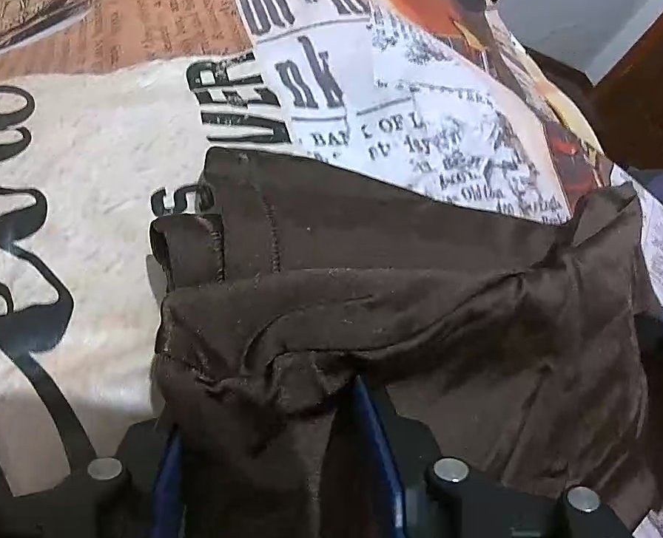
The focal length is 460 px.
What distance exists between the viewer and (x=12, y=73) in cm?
22.0

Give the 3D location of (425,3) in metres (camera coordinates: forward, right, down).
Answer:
(0.419, 0.108, -0.283)

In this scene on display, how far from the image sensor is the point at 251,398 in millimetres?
107

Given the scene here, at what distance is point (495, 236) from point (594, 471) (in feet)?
0.354

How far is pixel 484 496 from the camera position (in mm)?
70

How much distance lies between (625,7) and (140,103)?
2.356 meters

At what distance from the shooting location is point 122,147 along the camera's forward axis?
0.183 meters

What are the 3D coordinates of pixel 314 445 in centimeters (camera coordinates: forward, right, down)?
(11.1, -0.4, 4.6)

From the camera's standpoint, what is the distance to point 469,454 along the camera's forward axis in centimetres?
13.0

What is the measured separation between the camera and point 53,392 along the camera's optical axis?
118 millimetres

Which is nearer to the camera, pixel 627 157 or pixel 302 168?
pixel 302 168

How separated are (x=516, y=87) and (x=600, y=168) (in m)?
0.171

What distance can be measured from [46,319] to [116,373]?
0.033 metres

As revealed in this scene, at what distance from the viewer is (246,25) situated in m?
0.273

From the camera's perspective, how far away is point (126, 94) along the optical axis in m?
0.216

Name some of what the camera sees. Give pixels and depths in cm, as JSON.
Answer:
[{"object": "small dark brown soft cloth", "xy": [425, 302], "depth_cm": 12.7}]

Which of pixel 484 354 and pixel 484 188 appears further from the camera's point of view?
pixel 484 188
